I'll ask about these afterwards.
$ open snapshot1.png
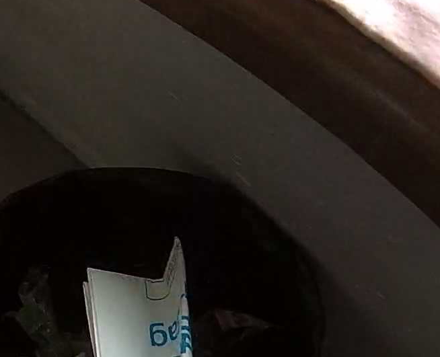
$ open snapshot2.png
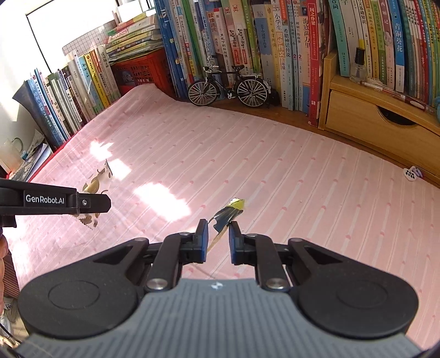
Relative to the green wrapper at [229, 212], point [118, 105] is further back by 31 centimetres.
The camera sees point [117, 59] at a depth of 48 centimetres.
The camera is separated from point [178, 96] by 50 centimetres.
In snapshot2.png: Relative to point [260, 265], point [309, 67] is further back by 22 centimetres.
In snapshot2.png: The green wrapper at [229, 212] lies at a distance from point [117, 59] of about 58 centimetres.
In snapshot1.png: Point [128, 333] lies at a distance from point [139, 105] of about 25 centimetres.
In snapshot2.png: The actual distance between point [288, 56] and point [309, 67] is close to 4 centimetres.
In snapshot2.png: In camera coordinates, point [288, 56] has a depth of 30 centimetres.
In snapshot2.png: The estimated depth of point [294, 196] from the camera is 25 centimetres.
